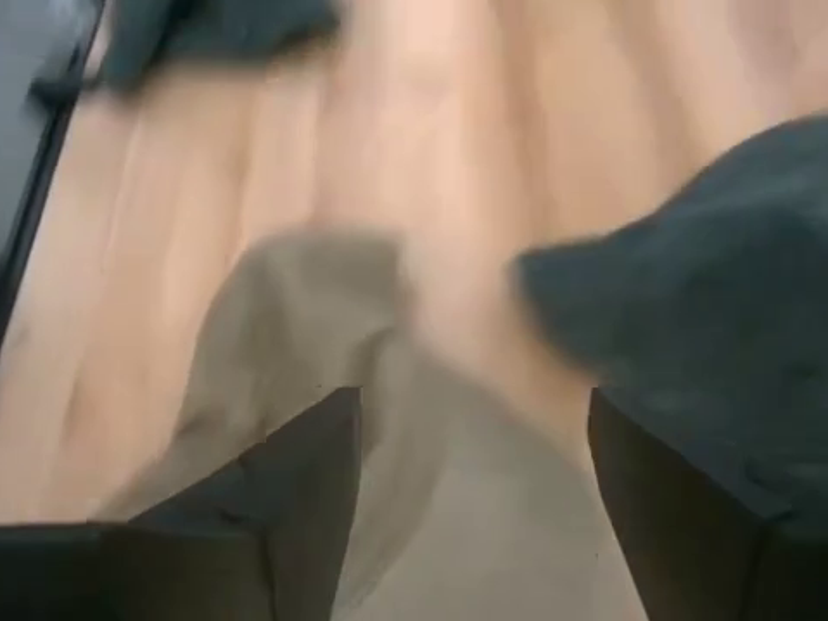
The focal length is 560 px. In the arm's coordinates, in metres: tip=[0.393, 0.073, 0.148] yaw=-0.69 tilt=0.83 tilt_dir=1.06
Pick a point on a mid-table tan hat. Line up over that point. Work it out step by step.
Mid-table tan hat: pixel (313, 348)
Spot straight below the gripper: (516, 497)
Offset right in the image ≈ -0.080 m
Offset up in the image ≈ 0.060 m
Image right, in the arm's axes = (cos(yaw), sin(yaw)) = (cos(-0.69), sin(-0.69)) = (0.771, -0.637)
Image up, in the arm's axes = (-sin(yaw), cos(yaw)) = (0.637, 0.771)
Move = offset right * image right + offset up * image up = -0.080 * (0.771, -0.637) + 0.060 * (0.637, 0.771) = (-0.023, 0.097) m
Target = tip + move = (0.393, 0.073) + (-0.023, 0.097) = (0.370, 0.170) m
Distance to move = sqrt((-0.023)^2 + 0.097^2) = 0.100 m
Lined up before the move (within 0.02 m)? 0.100 >= 0.02, so no
